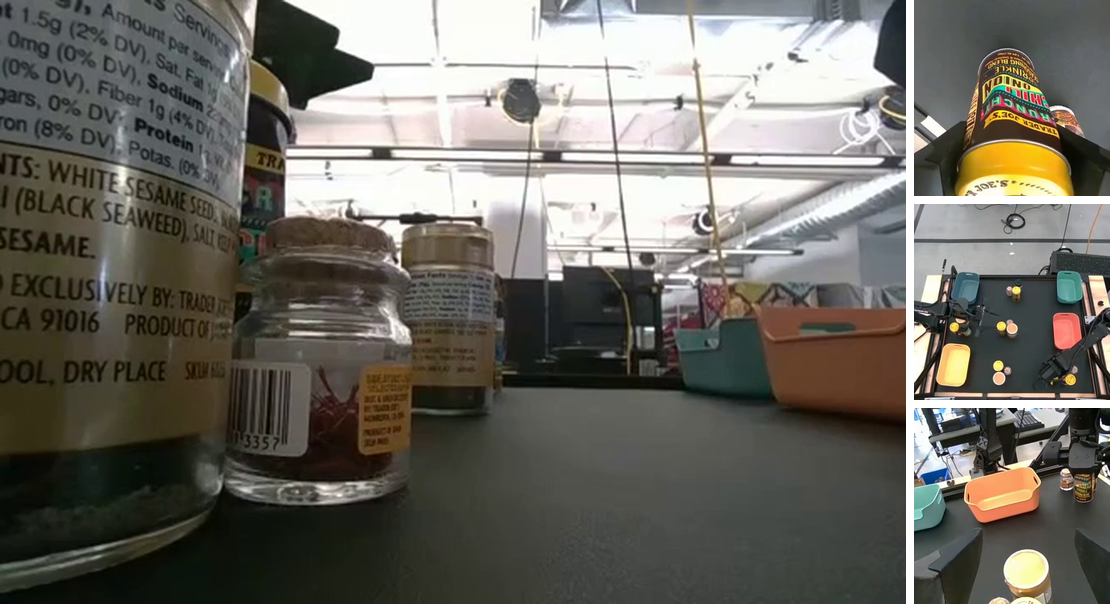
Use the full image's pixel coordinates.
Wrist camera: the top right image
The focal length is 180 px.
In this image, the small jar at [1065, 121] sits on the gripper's right.
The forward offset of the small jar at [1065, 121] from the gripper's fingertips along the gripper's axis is 43 millimeters.
